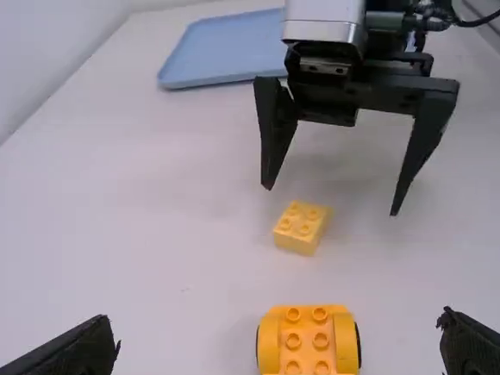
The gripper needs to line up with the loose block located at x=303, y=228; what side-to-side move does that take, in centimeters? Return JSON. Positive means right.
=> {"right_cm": 2.0}
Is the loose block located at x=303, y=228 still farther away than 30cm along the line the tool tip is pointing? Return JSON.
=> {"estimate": false}
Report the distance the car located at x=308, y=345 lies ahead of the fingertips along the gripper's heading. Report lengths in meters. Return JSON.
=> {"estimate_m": 0.069}
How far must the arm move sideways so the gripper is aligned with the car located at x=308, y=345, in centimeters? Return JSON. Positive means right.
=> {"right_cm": 1.8}
